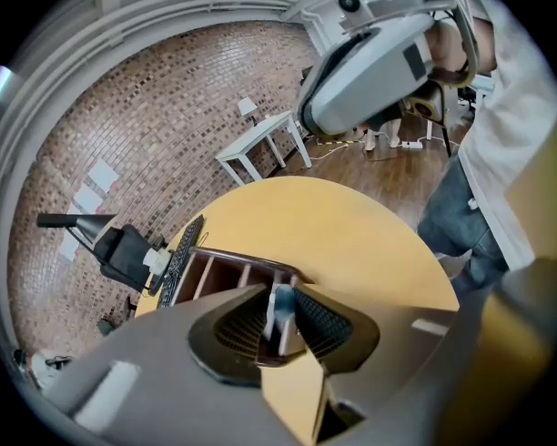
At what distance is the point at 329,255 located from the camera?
0.209 m

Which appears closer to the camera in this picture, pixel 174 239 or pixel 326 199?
pixel 326 199

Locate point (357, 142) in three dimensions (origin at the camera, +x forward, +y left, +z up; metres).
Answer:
(1.574, -1.092, 1.113)

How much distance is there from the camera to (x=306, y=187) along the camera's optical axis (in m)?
0.331

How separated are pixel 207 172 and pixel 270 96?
1.504m

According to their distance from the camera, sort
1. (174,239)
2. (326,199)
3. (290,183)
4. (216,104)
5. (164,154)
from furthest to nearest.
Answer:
(216,104), (164,154), (174,239), (290,183), (326,199)

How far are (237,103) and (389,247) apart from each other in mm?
2075

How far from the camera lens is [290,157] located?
2.099 meters

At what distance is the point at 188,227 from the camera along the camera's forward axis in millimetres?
512

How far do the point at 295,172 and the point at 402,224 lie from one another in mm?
1776

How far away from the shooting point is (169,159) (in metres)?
1.114

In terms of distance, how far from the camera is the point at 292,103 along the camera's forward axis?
6.177 feet

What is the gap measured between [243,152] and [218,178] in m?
0.635

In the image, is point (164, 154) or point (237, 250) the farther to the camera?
point (164, 154)

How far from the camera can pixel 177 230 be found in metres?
1.373

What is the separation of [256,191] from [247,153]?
1.487 meters

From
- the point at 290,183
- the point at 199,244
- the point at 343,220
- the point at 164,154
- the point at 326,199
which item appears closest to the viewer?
the point at 343,220

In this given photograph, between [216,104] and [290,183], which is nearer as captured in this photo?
[290,183]

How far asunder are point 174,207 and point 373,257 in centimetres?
170.5

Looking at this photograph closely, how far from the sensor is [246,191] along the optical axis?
482 millimetres

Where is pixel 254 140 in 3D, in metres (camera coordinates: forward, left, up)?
(1.081, 0.212, 0.722)

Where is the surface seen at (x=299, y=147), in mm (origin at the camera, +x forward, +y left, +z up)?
(1547, -264, 927)

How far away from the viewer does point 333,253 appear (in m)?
0.207
